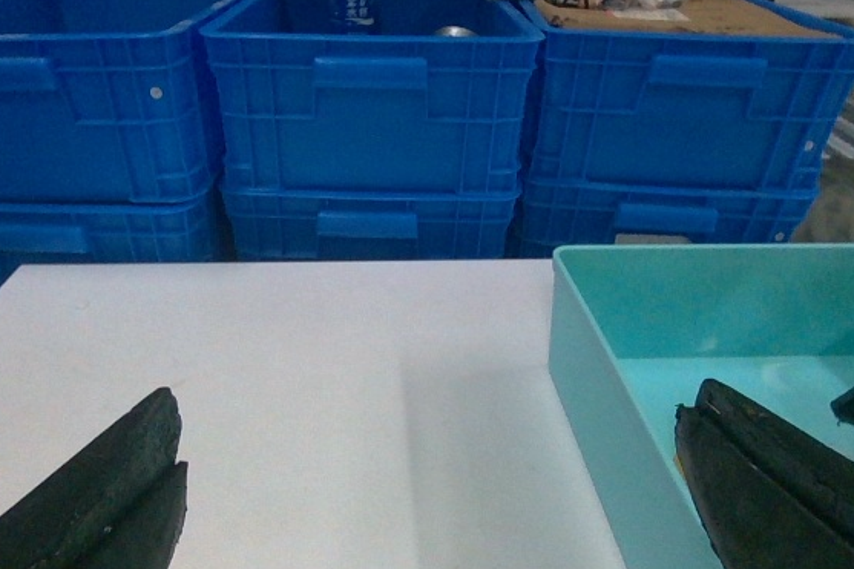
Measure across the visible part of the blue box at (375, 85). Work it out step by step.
True span ~ 28.6 cm
Edges: (218, 85), (526, 85)
Apparent span = 526 - 218 = 308 px
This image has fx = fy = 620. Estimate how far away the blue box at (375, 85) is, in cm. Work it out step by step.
Depth = focal length * true span / apparent span = 620 * 28.6 / 308 = 57.6 cm
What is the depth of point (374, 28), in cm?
87.1
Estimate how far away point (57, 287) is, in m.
0.573
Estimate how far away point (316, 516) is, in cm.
36.4
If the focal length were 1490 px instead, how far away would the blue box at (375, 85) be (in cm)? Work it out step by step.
Depth = focal length * true span / apparent span = 1490 * 28.6 / 308 = 138.4 cm
